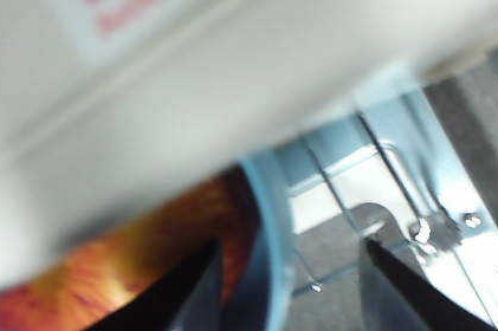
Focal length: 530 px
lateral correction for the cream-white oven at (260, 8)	Left by 3 millimeters.
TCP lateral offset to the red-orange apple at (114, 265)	Left by 41 millimeters.
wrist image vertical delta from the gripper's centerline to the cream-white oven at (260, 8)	Up by 67 millimeters.
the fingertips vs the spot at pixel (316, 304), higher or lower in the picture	Higher.
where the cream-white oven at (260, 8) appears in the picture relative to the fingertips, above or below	Above.
